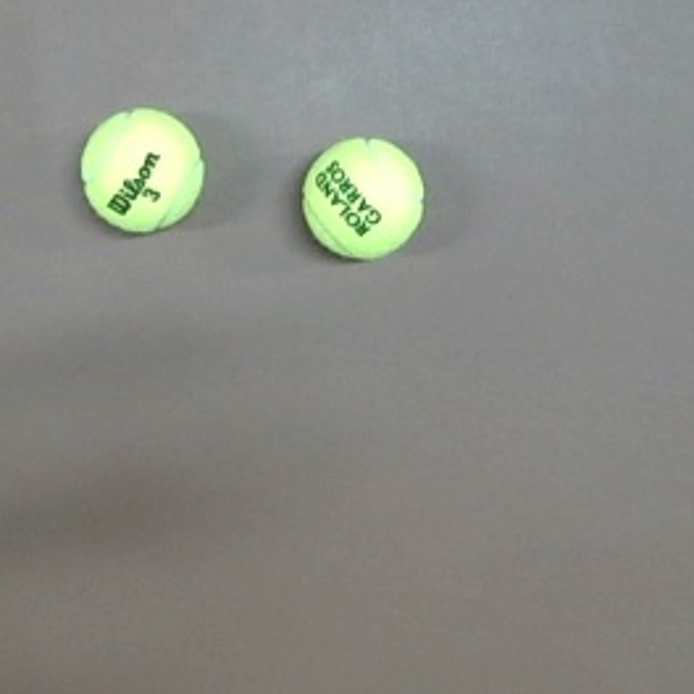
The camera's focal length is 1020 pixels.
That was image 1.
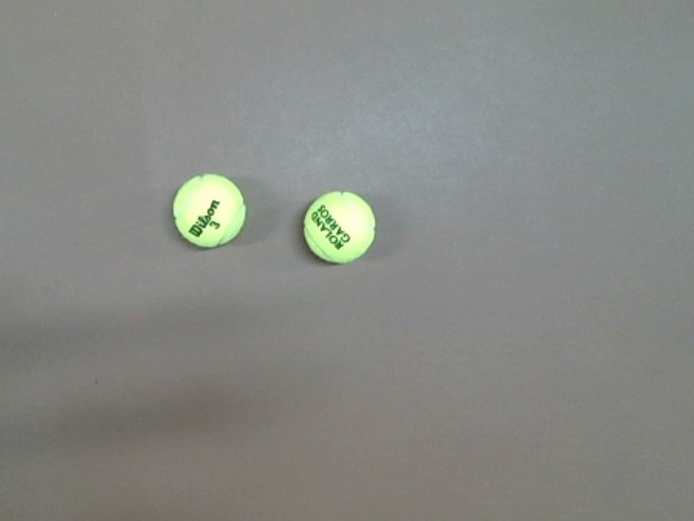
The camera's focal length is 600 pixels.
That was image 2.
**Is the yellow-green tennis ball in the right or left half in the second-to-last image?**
left

